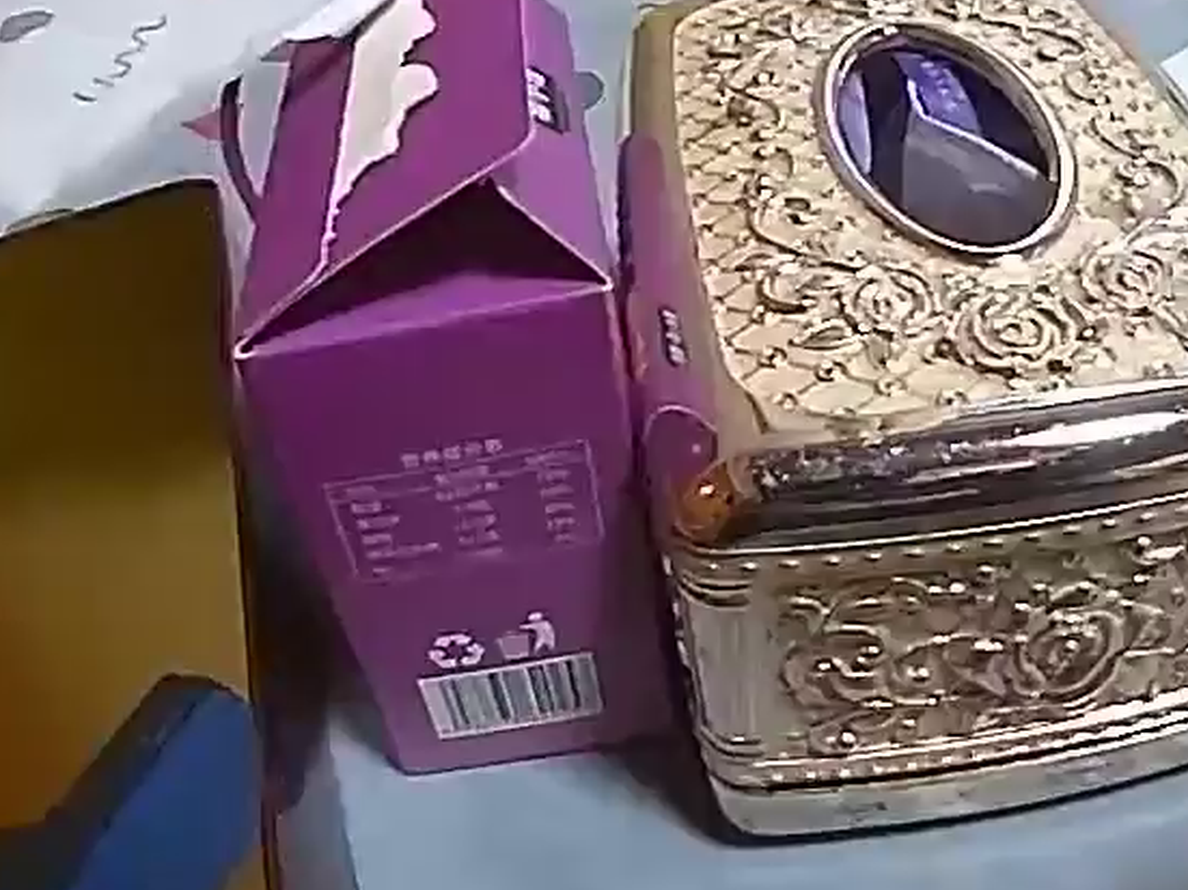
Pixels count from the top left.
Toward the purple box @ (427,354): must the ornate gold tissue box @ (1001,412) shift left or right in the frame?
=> left
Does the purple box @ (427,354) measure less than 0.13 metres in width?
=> yes
